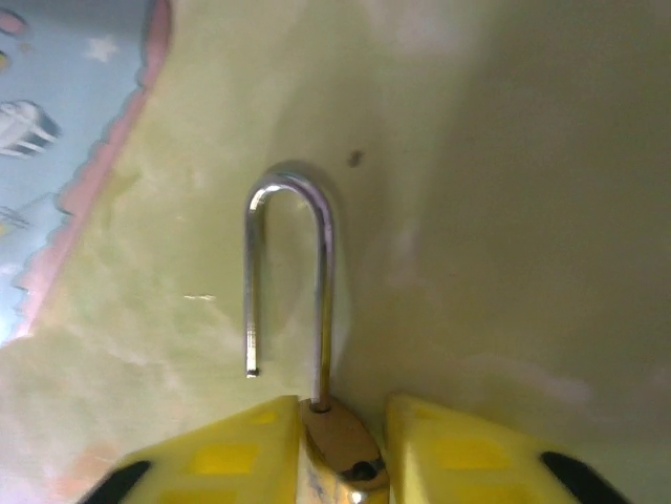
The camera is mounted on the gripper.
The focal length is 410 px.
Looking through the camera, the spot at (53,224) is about 0.13 m away.
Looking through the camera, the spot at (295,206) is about 0.09 m away.
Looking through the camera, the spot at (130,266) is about 0.13 m away.
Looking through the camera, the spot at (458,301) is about 0.08 m away.
